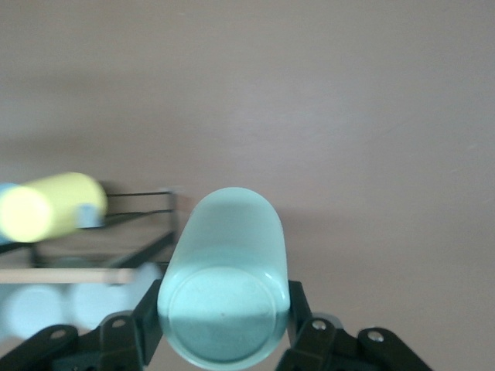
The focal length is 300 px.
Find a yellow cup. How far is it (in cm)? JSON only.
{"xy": [40, 209], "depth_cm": 28.4}
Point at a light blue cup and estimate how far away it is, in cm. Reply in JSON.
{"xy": [224, 301], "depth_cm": 12.2}
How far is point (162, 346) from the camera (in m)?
0.466
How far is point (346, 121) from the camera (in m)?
0.423
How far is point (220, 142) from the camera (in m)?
0.437
